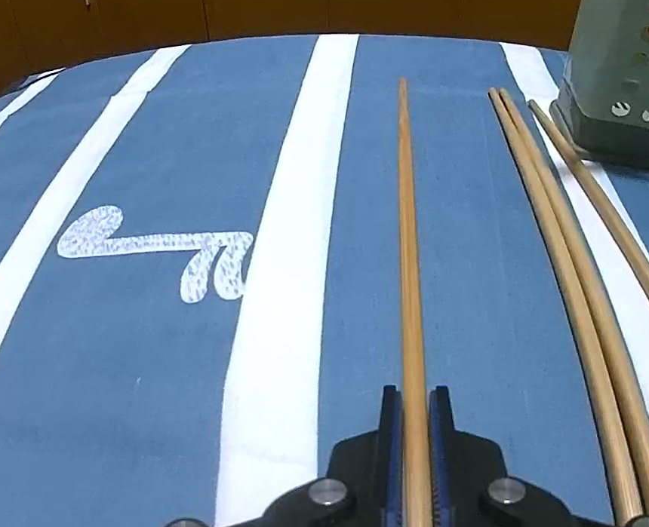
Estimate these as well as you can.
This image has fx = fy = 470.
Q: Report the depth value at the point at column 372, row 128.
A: 0.228 m
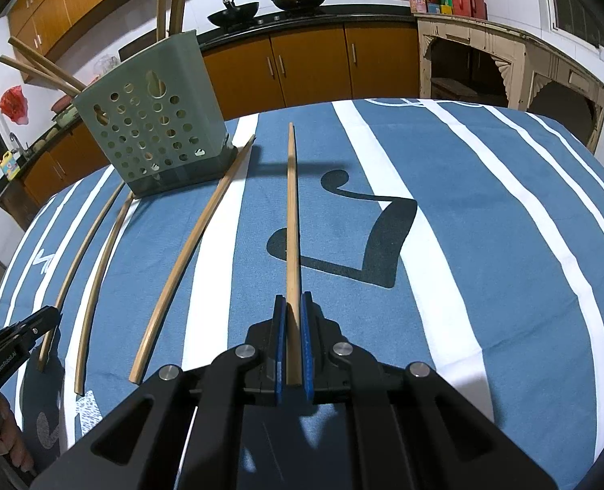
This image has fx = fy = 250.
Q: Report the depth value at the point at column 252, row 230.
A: 0.175 m
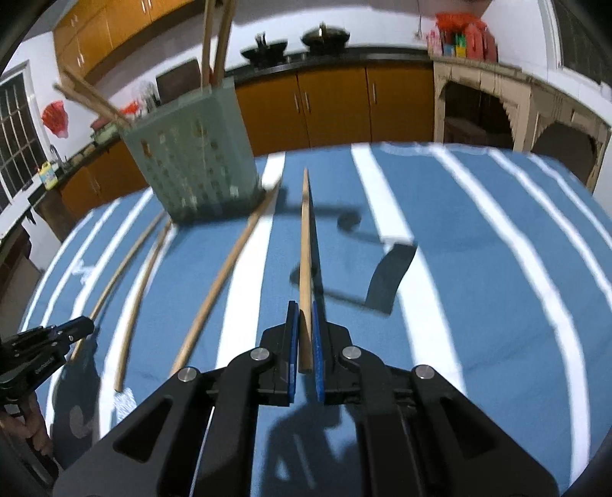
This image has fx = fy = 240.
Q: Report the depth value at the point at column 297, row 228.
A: 0.233 m
